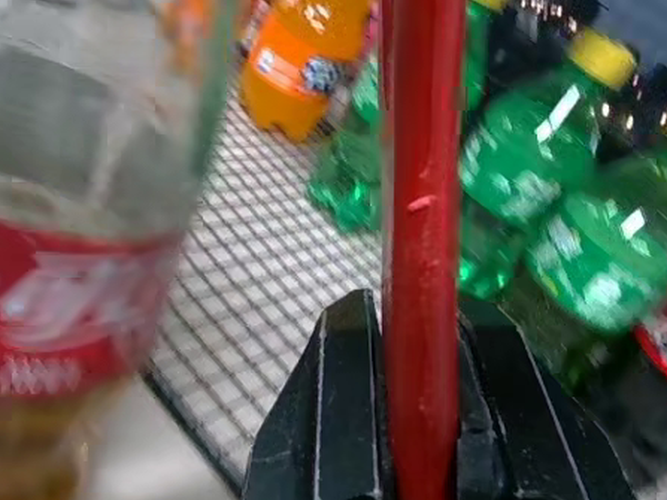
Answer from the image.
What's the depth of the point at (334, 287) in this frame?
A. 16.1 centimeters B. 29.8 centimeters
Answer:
B
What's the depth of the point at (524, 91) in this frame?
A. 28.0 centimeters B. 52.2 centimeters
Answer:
A
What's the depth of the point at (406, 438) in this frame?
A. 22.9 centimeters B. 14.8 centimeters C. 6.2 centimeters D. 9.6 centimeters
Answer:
C
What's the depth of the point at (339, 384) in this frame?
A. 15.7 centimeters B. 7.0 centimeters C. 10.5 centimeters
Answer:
B
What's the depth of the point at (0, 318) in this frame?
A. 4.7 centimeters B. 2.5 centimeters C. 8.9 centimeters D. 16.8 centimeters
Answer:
C
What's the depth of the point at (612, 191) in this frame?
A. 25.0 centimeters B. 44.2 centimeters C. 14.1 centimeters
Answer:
A
